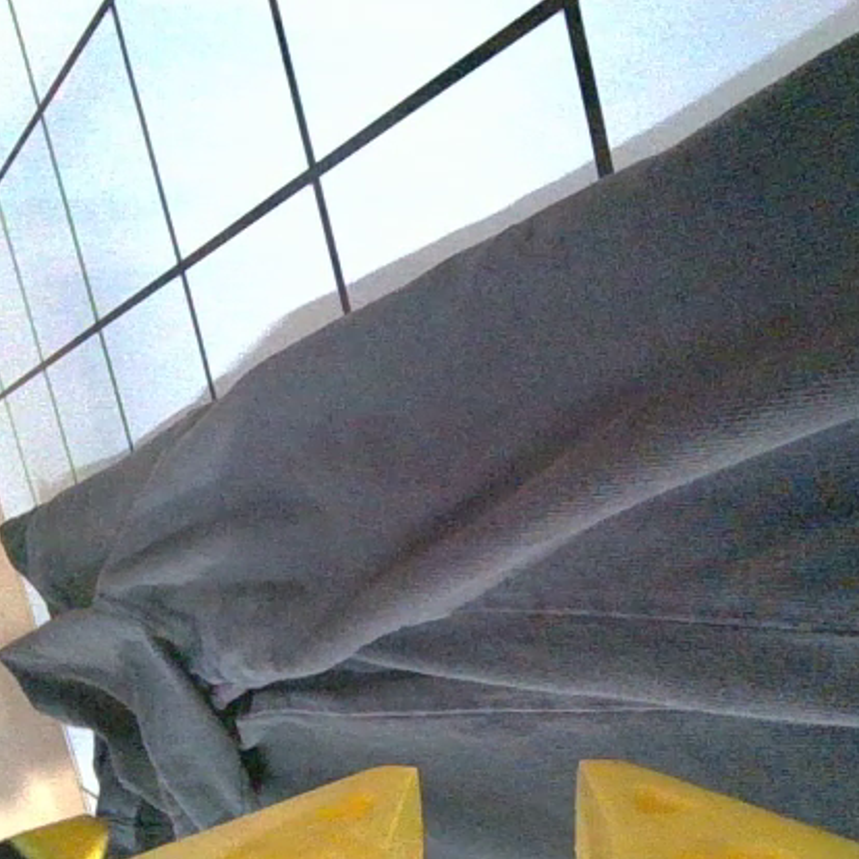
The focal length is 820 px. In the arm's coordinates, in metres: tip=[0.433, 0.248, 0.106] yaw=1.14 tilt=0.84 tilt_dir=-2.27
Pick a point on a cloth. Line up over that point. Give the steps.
Cloth: at (727, 482)
Where the gripper would land: (845, 596)
Error right in the picture ~ -0.024 m
Error up in the picture ~ 0.017 m
Picture right, in the arm's axes = (cos(yaw), sin(yaw)) = (cos(1.14), sin(1.14)) = (0.418, 0.909)
Picture up, in the arm's axes = (-sin(yaw), cos(yaw)) = (-0.909, 0.418)
Move = error right * picture right + error up * picture up = -0.024 * (0.418, 0.909) + 0.017 * (-0.909, 0.418) = (-0.025, -0.015) m
Goal = tip + move = (0.433, 0.248) + (-0.025, -0.015) = (0.408, 0.233) m
Length of the move = sqrt((-0.025)**2 + (-0.015)**2) = 0.029 m
Already lined up (within 0.02 m)? 0.029 >= 0.02, so no
